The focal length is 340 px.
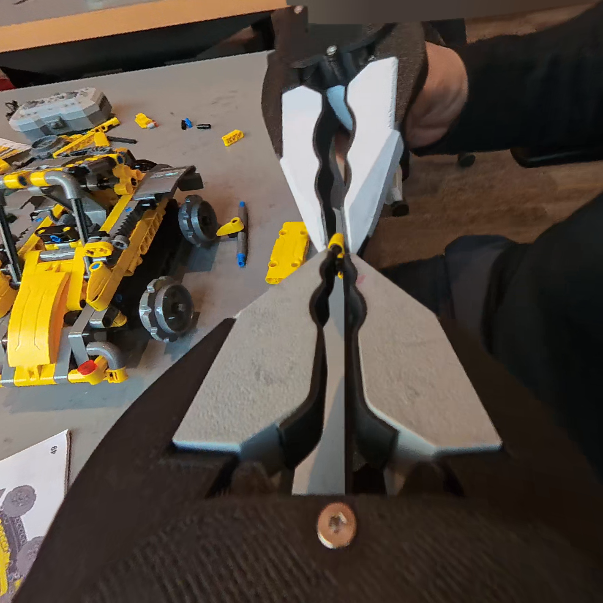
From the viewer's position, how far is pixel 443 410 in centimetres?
6.8

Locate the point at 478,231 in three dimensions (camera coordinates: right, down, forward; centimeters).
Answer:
(61.2, -23.9, 108.6)

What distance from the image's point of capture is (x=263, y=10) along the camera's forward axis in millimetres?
500

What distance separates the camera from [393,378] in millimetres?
77

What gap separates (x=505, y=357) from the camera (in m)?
0.231

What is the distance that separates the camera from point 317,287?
10.8 centimetres

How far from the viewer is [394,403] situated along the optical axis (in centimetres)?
7.1

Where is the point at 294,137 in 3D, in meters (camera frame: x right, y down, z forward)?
(-0.002, -0.088, 0.180)

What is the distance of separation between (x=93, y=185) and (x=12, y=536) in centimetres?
20.1

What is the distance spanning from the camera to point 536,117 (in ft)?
0.816

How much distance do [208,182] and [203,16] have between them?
0.355m

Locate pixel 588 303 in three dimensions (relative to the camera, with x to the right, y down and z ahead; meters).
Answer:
(0.156, 0.001, 0.167)

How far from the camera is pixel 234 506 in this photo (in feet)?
0.180

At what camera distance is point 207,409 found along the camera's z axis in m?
0.075

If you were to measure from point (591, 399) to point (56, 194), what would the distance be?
0.329 meters

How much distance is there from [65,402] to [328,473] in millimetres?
164

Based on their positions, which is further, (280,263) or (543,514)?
(280,263)

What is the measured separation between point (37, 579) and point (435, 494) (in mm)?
59

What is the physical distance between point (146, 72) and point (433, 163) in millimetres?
1135
